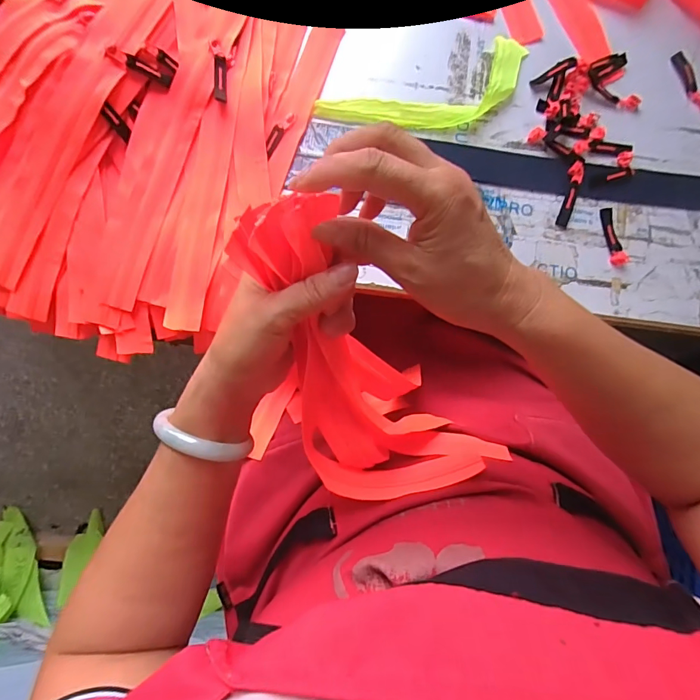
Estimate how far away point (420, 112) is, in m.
0.410
